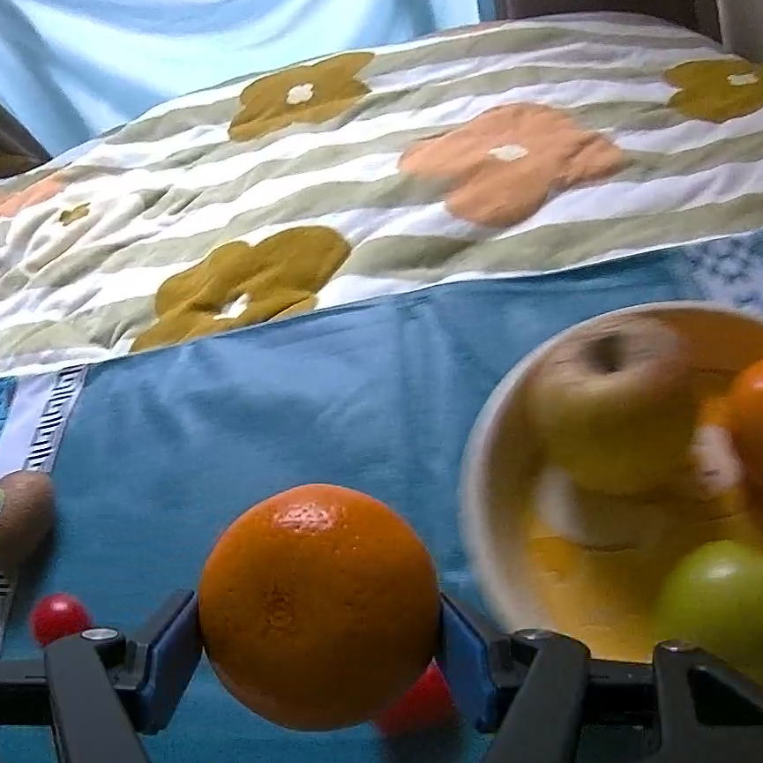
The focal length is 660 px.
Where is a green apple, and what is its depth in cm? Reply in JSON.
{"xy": [732, 600], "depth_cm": 17.4}
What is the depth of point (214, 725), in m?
0.266
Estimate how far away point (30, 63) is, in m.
1.361
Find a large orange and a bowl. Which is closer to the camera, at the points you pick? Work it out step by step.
Large orange: pixel (320, 596), depth ≈ 11.8 cm
Bowl: pixel (502, 460), depth ≈ 27.1 cm
Comparison: 11.8 < 27.1
Closer: large orange
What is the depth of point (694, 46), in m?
0.851
